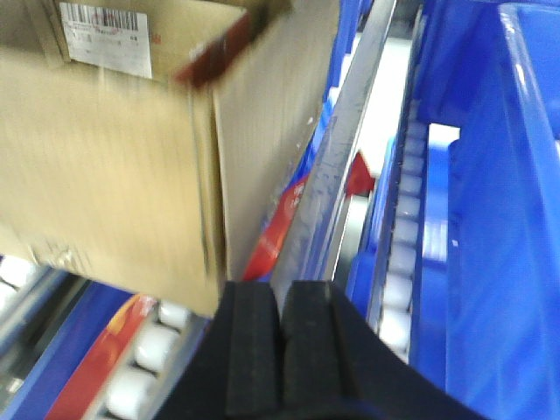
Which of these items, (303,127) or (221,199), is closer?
(221,199)

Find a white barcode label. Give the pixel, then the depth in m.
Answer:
[108, 39], 0.486 m

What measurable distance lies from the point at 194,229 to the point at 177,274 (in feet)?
0.167

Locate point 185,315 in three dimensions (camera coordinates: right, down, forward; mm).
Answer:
(-72, 95, 339)

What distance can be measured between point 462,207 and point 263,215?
189mm

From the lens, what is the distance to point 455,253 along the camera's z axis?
385 mm

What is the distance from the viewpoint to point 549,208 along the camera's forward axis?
20.5 centimetres

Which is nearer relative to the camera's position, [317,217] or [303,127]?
[317,217]

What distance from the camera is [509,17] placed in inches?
14.96

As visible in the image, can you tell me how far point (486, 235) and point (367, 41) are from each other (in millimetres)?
324

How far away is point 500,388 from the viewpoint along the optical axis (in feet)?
0.755

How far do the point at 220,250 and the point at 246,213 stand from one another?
4.8cm

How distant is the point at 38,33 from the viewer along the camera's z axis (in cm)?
47.4

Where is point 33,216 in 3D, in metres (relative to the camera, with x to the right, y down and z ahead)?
(-0.167, 0.015, 0.296)

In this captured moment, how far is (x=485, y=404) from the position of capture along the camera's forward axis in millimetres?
245

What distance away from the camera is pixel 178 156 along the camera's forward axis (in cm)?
22.0

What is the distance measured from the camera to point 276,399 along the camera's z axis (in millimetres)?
72

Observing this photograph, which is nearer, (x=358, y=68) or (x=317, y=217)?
(x=317, y=217)
